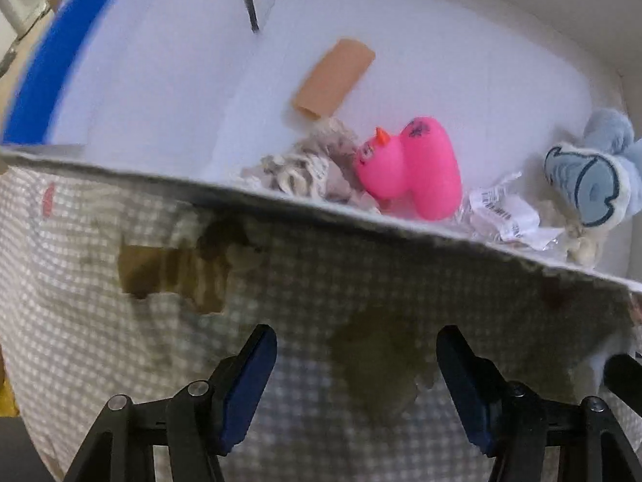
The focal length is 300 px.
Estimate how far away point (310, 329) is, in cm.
12.7
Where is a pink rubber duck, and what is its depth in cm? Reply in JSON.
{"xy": [414, 161], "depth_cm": 11.3}
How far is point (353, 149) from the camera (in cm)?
14.2
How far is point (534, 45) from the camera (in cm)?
16.2
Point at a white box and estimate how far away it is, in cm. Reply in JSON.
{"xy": [501, 29], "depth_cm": 15.8}
